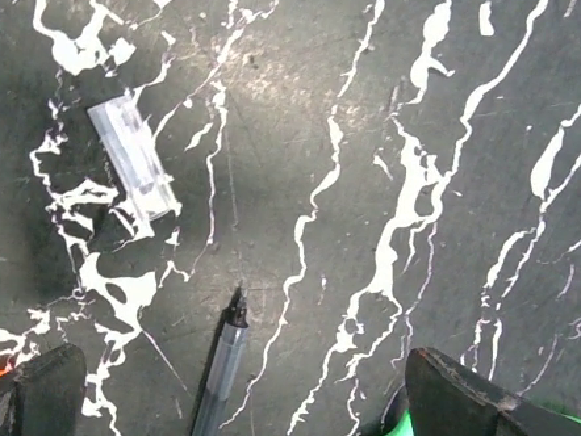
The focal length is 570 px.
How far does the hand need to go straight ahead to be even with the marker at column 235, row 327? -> The forward distance from the fingertips along the gripper's pointing direction to the marker at column 235, row 327 is 4.6 cm.
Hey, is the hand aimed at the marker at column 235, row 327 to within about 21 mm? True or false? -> false
